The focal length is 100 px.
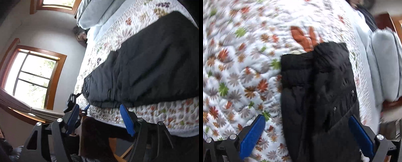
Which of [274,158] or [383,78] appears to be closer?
[274,158]

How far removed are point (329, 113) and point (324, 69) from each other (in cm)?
6.0

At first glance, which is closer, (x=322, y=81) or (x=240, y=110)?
(x=240, y=110)

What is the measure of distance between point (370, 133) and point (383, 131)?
6.300 feet

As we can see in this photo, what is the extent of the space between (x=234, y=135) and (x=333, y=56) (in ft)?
0.478

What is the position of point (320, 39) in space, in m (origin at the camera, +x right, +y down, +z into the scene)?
(0.040, -0.098, 0.218)

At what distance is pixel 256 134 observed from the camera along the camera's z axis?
0.259 ft

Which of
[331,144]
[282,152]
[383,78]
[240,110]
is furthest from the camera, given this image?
[383,78]

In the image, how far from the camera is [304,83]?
0.125 m

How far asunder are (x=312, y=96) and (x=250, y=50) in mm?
92

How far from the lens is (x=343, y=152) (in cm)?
17.4

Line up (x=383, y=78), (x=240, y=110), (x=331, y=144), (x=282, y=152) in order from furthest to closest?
(x=383, y=78) > (x=331, y=144) > (x=282, y=152) > (x=240, y=110)

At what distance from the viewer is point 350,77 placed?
0.201 m

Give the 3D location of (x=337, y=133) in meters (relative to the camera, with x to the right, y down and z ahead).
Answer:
(0.062, 0.093, 0.156)

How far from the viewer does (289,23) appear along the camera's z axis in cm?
14.9

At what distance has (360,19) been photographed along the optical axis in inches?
30.77

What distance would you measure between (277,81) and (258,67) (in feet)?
0.103

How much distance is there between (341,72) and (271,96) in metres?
0.113

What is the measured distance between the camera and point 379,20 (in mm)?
1198

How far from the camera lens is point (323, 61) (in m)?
0.123

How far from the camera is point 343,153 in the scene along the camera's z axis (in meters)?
0.172

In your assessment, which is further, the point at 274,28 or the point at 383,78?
the point at 383,78

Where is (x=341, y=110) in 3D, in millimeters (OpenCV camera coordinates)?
(70, 53, 165)
